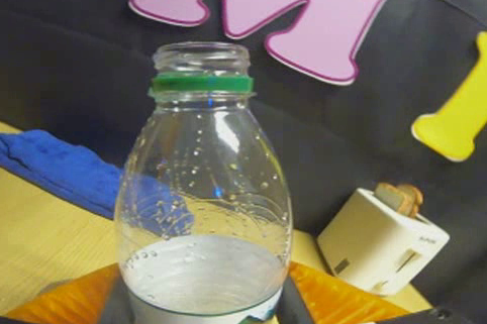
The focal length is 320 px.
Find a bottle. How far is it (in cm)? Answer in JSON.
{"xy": [204, 203], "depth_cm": 9.8}
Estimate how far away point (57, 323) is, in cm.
8.7
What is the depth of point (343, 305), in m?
0.096
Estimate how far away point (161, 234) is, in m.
0.101
